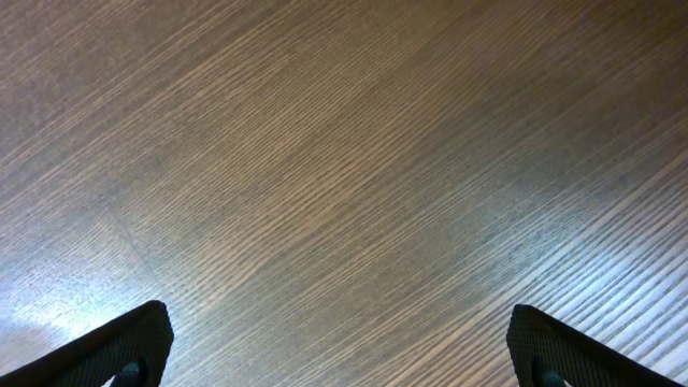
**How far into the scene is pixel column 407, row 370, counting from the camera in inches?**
Roughly 9.7 in.

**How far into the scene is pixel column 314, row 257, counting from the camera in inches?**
Roughly 9.7 in.

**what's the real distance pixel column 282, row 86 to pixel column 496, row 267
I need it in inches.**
Roughly 7.9 in.

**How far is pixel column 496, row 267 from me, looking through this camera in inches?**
Roughly 9.8 in.

